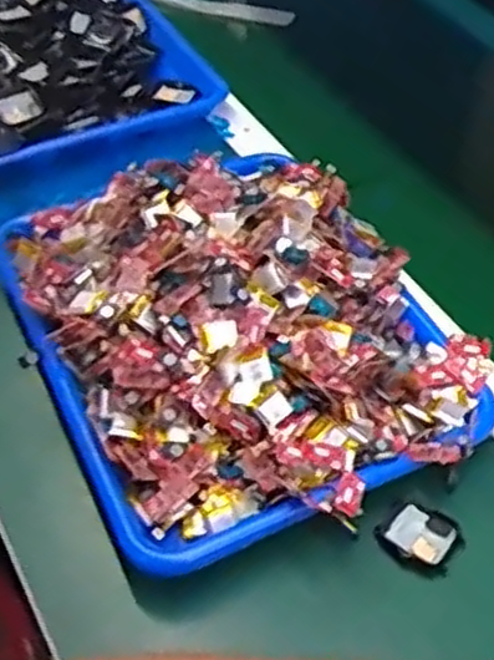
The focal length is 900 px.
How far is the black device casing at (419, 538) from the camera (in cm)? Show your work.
Opposite edges: (377, 525), (445, 570)
Real span ≈ 5.0 cm
Span in pixels = √((445 - 377)² + (570 - 525)²) = 82 px
Depth = focal length · real span / span in pixels = 900 · 5.0 / 82 = 54.9 cm
